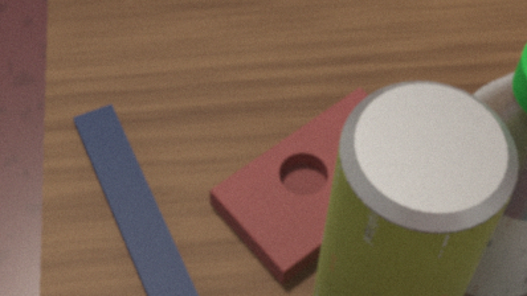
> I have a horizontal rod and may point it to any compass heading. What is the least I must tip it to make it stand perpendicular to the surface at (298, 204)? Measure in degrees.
about 90 degrees
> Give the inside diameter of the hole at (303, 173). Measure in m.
about 0.021 meters
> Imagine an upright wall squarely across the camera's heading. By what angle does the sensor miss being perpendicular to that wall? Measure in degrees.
about 32 degrees
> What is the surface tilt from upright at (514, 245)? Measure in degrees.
about 0 degrees
